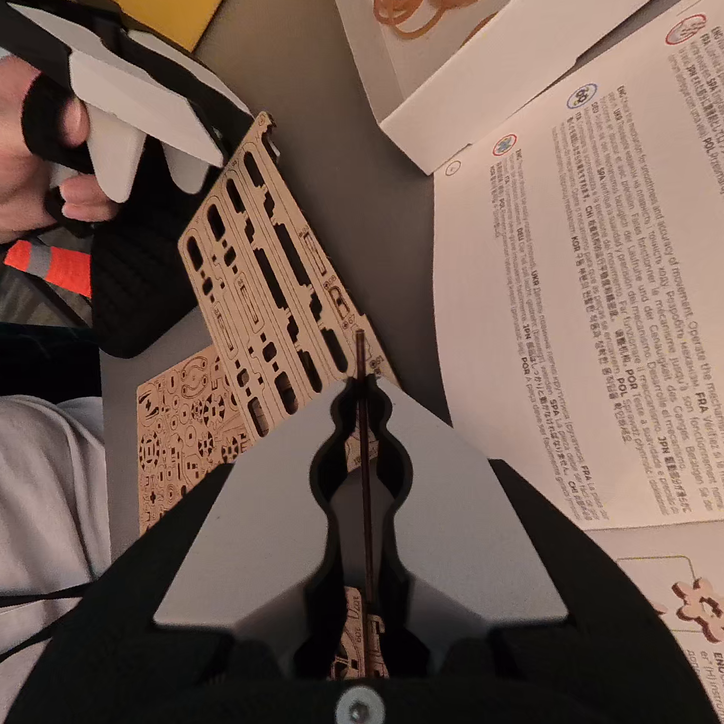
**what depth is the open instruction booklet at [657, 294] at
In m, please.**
About 0.102 m.

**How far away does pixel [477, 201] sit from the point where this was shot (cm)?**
About 15.5 cm.

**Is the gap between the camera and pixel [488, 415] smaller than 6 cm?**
No.

